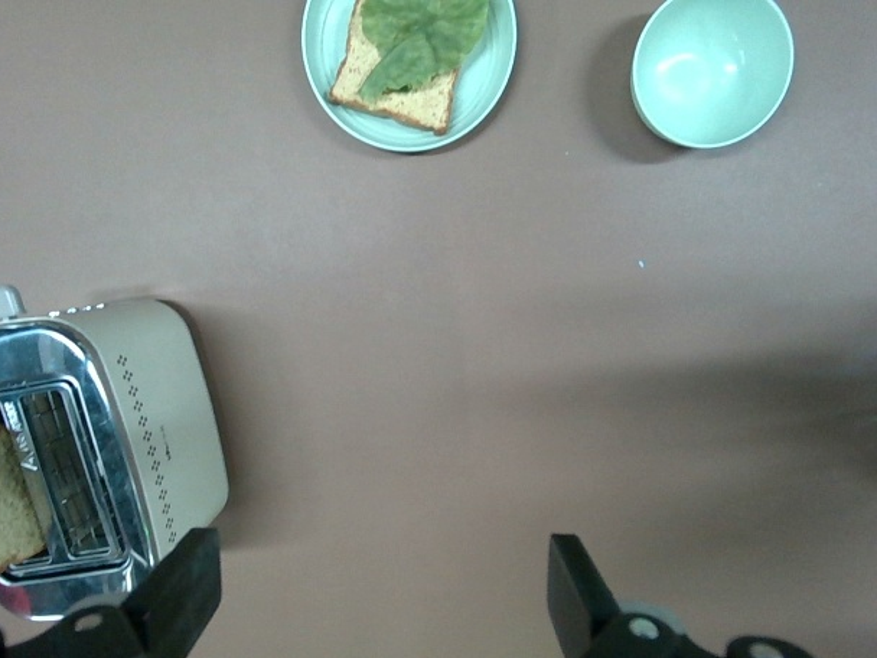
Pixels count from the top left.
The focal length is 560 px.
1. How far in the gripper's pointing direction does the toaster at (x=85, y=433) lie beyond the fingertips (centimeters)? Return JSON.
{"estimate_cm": 26.4}
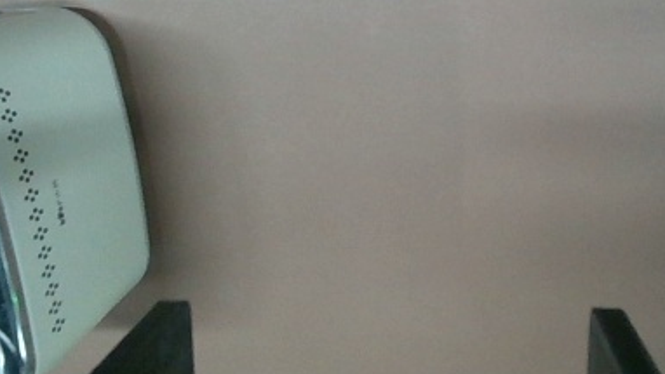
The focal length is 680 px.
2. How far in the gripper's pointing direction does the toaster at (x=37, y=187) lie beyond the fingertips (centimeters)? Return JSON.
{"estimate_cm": 26.7}
